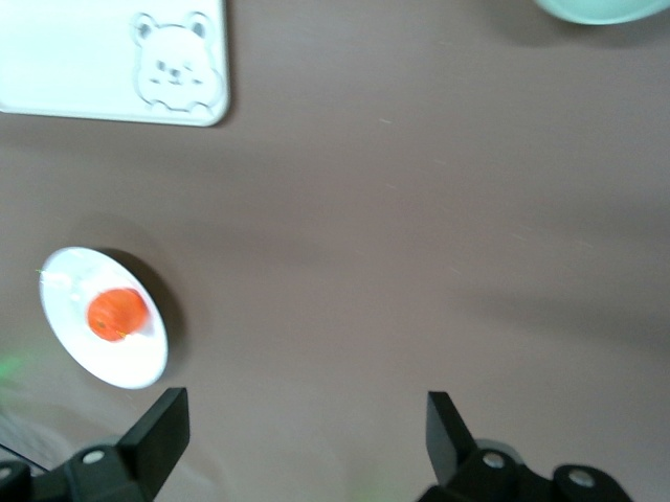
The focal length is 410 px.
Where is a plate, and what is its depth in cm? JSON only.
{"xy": [75, 274], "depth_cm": 58.5}
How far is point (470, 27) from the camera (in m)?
0.337
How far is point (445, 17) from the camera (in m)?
0.341
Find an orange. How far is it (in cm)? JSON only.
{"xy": [117, 313], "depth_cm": 53.4}
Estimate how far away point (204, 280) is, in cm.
53.5
